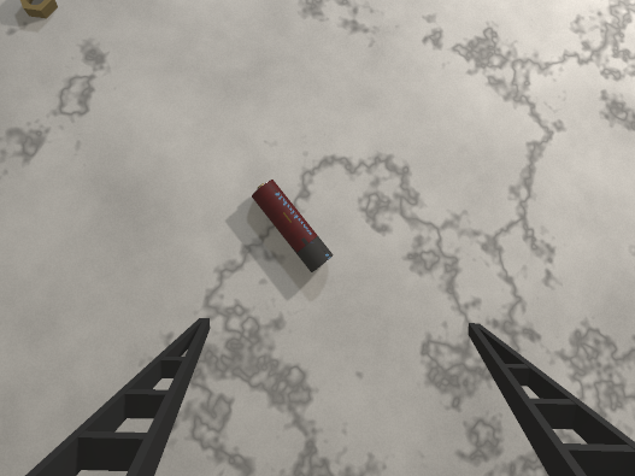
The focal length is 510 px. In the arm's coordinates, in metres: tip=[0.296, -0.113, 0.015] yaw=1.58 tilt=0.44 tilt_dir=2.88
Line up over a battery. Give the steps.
Battery: pixel (292, 225)
Spot straight below the gripper: (307, 316)
Error right in the image ≈ -0.010 m
Error up in the image ≈ 0.043 m
Image right, in the arm's axes = (cos(yaw), sin(yaw)) = (cos(1.58), sin(1.58)) = (-0.009, 1.000)
Image up, in the arm's axes = (-sin(yaw), cos(yaw)) = (-1.000, -0.009)
Move = error right * image right + error up * image up = -0.010 * (-0.009, 1.000) + 0.043 * (-1.000, -0.009) = (-0.043, -0.010) m
New position = tip + move = (0.296, -0.113) + (-0.043, -0.010) = (0.253, -0.123) m
Length of the move = sqrt((-0.043)^2 + (-0.010)^2) = 0.044 m
Lined up before the move (within 0.02 m)? 0.044 >= 0.02, so no
